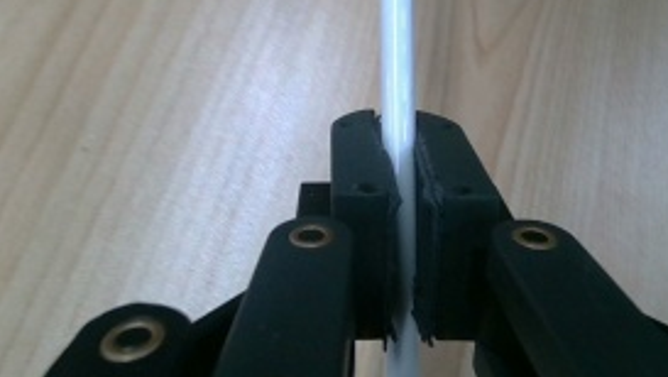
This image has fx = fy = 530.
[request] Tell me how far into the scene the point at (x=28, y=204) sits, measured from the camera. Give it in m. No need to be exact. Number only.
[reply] 0.15
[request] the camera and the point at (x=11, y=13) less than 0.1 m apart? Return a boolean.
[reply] false
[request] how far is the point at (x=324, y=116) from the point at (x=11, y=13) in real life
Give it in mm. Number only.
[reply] 109
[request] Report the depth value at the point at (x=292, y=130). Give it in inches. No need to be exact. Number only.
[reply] 6
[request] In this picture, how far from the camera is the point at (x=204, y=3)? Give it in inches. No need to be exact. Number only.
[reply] 7
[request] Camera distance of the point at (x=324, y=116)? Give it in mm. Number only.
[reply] 158
